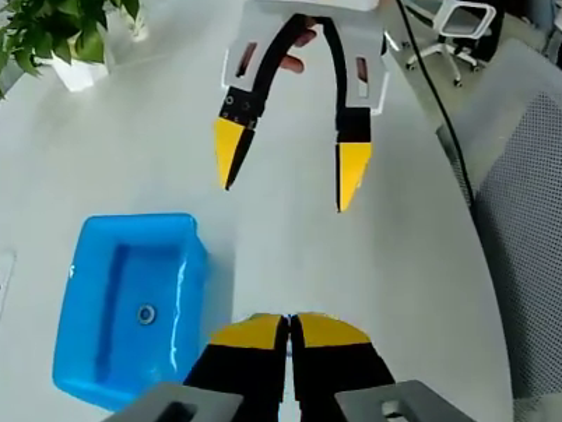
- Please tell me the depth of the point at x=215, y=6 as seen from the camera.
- 65.9 cm
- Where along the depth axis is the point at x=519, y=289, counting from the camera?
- 21.2 cm
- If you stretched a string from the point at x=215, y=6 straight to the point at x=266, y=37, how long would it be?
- 68.5 cm
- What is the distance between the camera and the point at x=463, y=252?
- 24.2 cm
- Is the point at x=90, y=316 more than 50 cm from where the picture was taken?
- no
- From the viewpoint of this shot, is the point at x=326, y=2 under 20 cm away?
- yes
